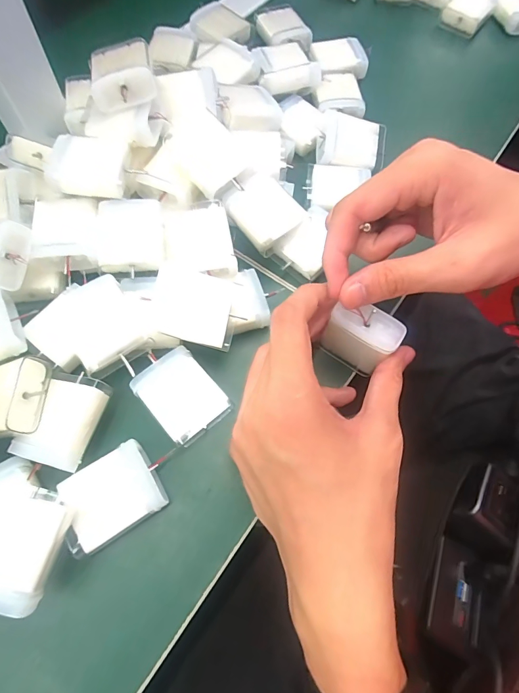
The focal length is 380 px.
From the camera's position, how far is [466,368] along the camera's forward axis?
401 mm

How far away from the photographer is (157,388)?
233mm

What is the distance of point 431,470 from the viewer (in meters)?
0.387

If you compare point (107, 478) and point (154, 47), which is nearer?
point (107, 478)

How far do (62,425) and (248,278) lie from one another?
14.5 centimetres

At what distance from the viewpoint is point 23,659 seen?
7.48 inches

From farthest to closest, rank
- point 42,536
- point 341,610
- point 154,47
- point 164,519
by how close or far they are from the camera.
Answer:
point 154,47 > point 164,519 > point 42,536 > point 341,610

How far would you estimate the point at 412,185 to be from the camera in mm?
190

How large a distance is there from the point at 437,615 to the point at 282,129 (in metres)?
0.392

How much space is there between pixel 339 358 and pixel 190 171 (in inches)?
6.45

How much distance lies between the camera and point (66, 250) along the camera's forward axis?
24.5 centimetres

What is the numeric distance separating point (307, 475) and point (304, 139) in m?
0.273

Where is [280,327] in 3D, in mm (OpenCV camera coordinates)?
(10, -9, 187)

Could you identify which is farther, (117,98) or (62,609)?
(117,98)

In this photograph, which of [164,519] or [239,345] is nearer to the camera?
[164,519]

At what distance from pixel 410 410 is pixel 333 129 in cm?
28.2

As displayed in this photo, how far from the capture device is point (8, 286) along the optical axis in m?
0.237

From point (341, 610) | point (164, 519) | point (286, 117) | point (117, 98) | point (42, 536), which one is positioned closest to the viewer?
point (341, 610)

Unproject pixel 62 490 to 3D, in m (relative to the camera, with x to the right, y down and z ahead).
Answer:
(-0.106, 0.077, 0.207)

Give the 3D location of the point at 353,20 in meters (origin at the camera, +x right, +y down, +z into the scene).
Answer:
(0.105, -0.364, 0.431)

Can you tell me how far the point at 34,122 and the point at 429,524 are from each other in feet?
1.579

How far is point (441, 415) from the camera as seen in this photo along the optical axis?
1.313 ft

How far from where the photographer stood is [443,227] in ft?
0.658
